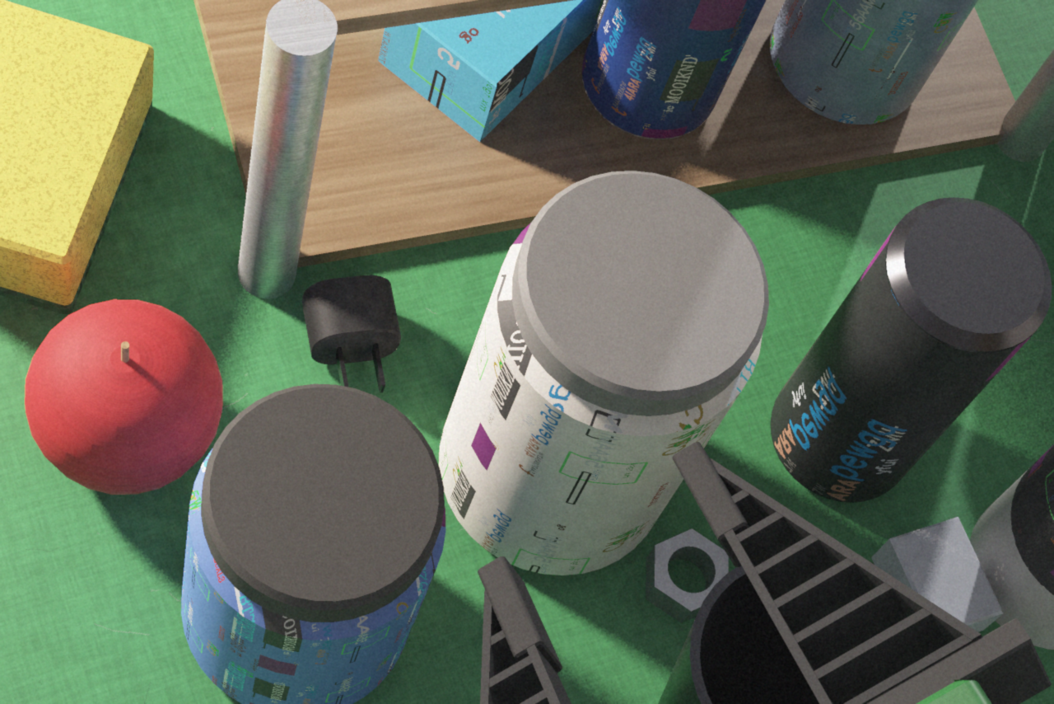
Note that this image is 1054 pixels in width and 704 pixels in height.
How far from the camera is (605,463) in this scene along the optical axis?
2.011 ft

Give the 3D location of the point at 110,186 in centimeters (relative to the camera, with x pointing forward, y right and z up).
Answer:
(71.7, -14.4, 5.7)

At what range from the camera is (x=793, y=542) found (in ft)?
1.352

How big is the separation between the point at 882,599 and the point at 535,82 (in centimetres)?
42.3

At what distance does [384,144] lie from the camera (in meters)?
0.759

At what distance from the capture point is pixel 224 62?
0.762m

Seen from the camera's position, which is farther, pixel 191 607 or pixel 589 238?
pixel 191 607

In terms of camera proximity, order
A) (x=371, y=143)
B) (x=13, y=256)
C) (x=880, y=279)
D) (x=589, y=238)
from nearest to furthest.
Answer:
1. (x=589, y=238)
2. (x=880, y=279)
3. (x=13, y=256)
4. (x=371, y=143)

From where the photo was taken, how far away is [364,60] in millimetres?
773

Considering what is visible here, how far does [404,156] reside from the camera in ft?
2.490

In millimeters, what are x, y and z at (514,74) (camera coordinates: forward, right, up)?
(742, -5, 99)

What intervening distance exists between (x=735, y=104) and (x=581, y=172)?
71mm

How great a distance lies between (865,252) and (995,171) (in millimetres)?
70

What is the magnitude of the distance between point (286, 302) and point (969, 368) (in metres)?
0.243

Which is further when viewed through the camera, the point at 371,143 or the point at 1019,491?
the point at 371,143

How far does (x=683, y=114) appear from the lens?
762mm

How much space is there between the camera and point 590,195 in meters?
0.602

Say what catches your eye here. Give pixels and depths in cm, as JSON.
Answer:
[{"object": "jar", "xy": [310, 546], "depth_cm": 58.2}, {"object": "block", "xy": [942, 571], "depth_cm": 71.1}]
